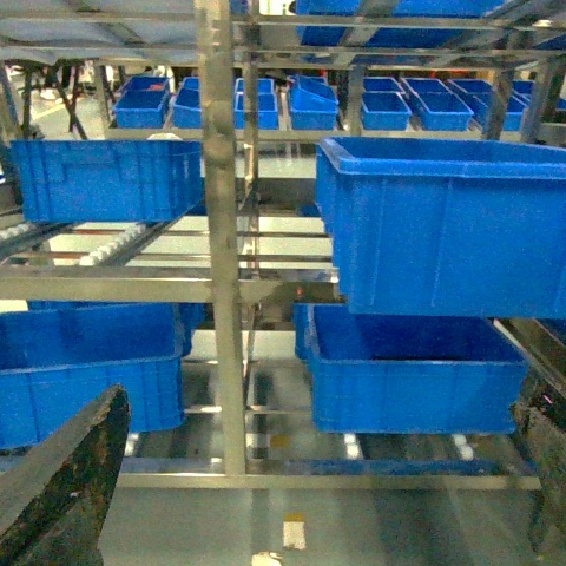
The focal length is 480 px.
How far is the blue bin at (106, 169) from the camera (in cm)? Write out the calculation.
Real span ≈ 15.4 cm
Edge pixels: (106, 140), (106, 221)
Span in the image = 221 - 140 = 81 px
Distance from the camera = focal length * real span / span in the image = 480 * 15.4 / 81 = 91.3 cm
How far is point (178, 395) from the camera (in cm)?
98.1
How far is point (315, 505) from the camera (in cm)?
114.5
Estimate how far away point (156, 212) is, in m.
0.955
